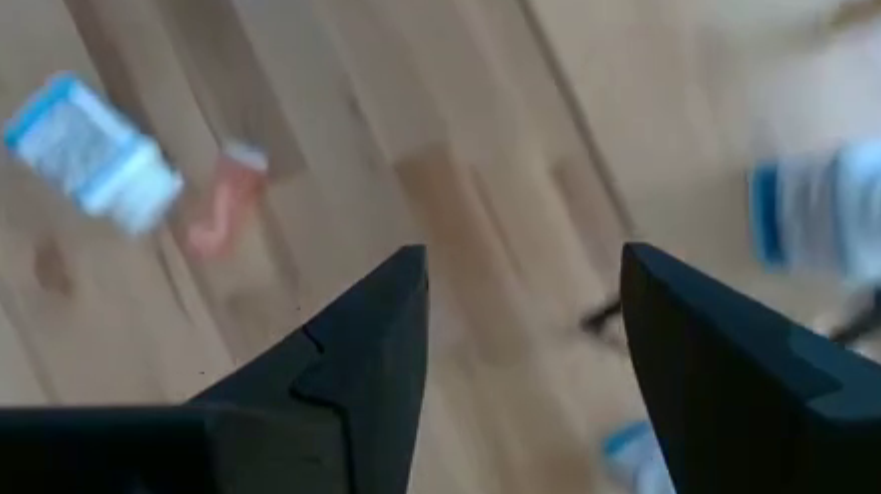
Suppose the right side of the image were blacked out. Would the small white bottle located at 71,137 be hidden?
no
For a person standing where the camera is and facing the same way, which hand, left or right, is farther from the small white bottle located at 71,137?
right
